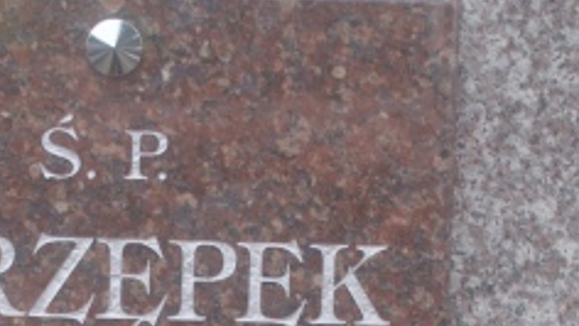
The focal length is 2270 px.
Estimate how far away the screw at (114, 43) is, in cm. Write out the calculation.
Opposite edges: (114, 17), (114, 77)
Actual span ≈ 2.6 cm
Span in the image = 77 - 17 = 60 px
Distance = focal length * actual span / span in the image = 2270 * 2.6 / 60 = 98.4 cm
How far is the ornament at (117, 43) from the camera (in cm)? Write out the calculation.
Opposite edges: (114, 17), (114, 77)
Actual span ≈ 2.6 cm
Span in the image = 77 - 17 = 60 px
Distance = focal length * actual span / span in the image = 2270 * 2.6 / 60 = 98.4 cm
